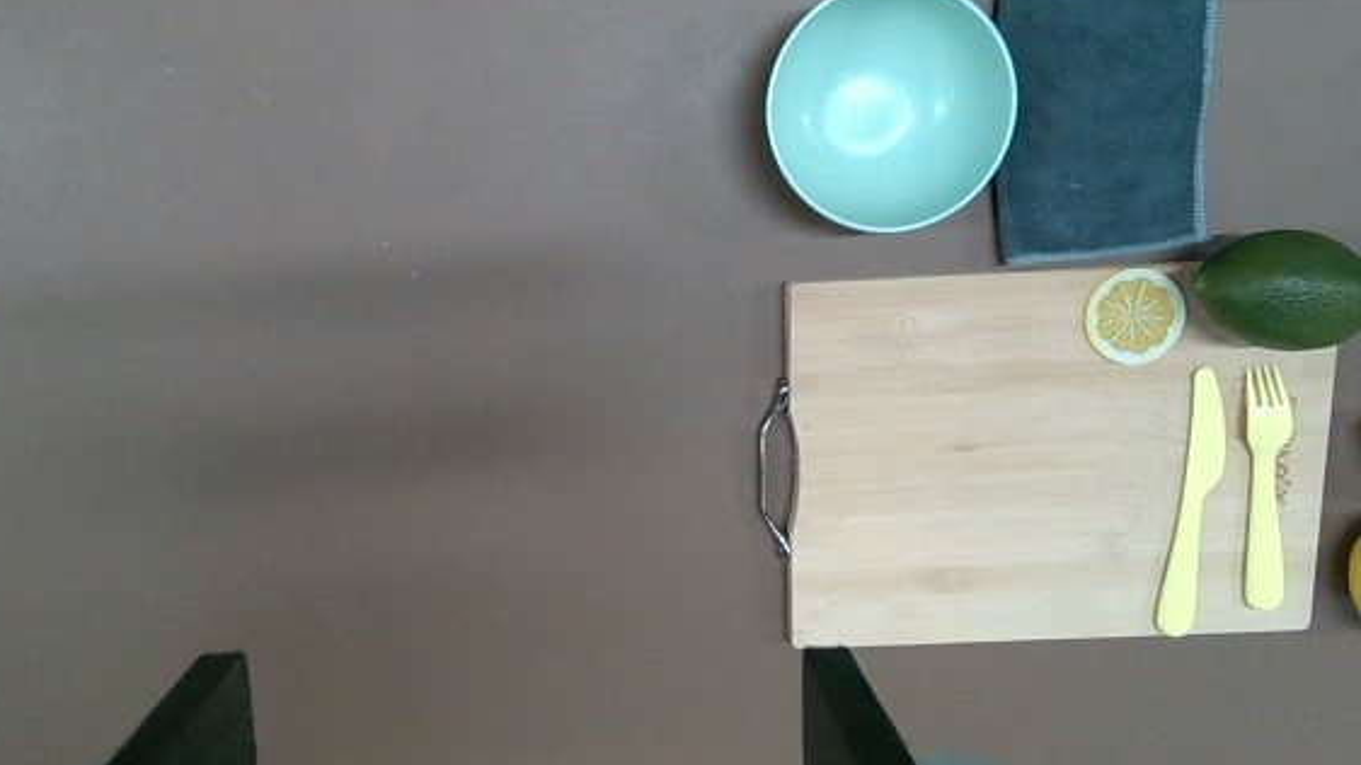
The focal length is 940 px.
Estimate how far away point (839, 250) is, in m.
0.564
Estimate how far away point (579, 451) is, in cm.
58.7
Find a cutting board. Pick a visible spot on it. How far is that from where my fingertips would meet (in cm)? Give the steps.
Where the fingertips would meet: at (529, 664), depth ~ 16.4 cm
Cutting board: at (991, 470), depth ~ 57.4 cm
Forward = object depth - fingertip depth = 57.4 - 16.4 = 41.0 cm
Right of the fingertips ~ 25.7 cm
Down from the fingertips ~ 3.1 cm
Distance = sqrt(forward**2 + right**2 + down**2) = sqrt(41.0**2 + 25.7**2 + 3.1**2) = 48.5 cm
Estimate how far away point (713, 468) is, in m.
0.588
